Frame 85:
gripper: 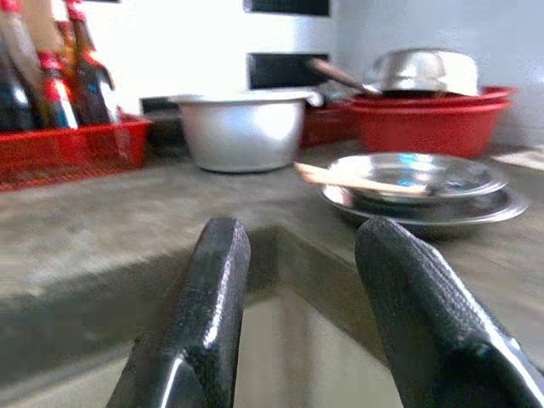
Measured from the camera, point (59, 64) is 53 cm away.
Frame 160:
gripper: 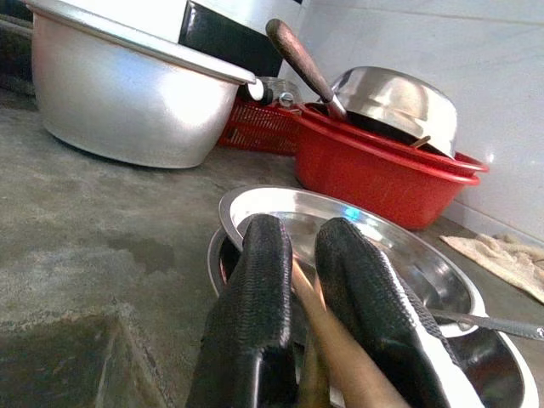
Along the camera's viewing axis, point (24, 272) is 16 cm out.
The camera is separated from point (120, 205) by 26 cm.
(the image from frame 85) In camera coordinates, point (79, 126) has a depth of 55 cm.
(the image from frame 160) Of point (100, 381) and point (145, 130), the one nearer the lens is point (100, 381).
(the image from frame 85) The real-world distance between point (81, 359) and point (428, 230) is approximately 31 cm.
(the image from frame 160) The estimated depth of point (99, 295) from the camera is 17 cm.
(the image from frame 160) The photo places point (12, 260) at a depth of 17 cm.
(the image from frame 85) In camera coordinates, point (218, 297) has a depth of 6 cm.
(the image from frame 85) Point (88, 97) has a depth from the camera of 55 cm.
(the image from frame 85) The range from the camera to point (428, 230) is 29 cm.
